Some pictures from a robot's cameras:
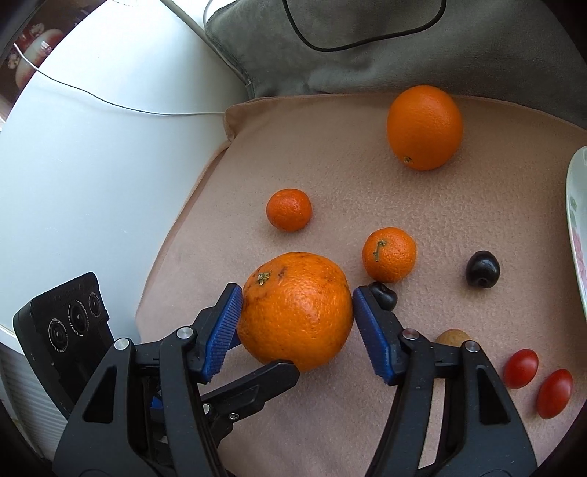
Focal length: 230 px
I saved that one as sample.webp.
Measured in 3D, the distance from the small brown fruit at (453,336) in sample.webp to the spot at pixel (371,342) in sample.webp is 0.058 m.
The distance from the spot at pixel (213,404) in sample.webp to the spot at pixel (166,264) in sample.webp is 0.289 m.
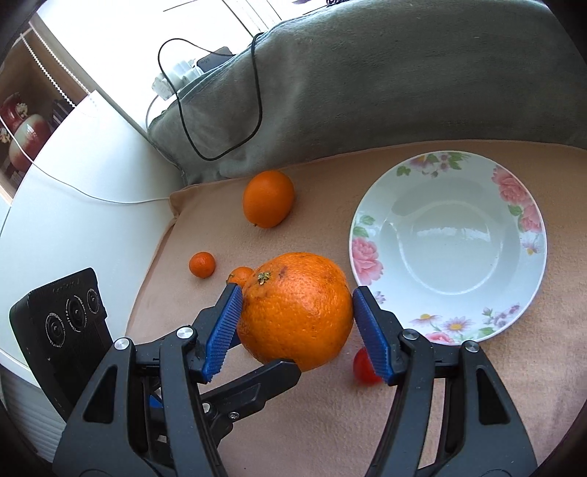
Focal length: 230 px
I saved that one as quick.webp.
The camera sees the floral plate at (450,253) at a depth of 0.161 m.
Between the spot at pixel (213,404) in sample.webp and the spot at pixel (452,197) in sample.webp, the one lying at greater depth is the spot at pixel (452,197) in sample.webp.
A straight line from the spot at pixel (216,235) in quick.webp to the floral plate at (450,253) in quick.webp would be 0.331 m long.
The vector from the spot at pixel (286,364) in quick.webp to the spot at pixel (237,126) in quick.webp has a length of 0.299 m.
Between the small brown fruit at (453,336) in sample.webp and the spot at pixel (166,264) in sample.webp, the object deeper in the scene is the spot at pixel (166,264) in sample.webp.
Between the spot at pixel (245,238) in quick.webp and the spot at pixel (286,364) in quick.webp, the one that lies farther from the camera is the spot at pixel (245,238) in quick.webp.
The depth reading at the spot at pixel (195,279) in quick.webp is 0.330 m.
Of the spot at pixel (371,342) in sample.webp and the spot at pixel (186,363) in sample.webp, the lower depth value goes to the spot at pixel (186,363) in sample.webp.
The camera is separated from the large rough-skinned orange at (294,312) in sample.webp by 0.100 m.
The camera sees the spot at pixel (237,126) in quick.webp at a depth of 0.289 m.
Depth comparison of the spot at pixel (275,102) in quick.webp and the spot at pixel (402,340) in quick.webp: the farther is the spot at pixel (275,102) in quick.webp.
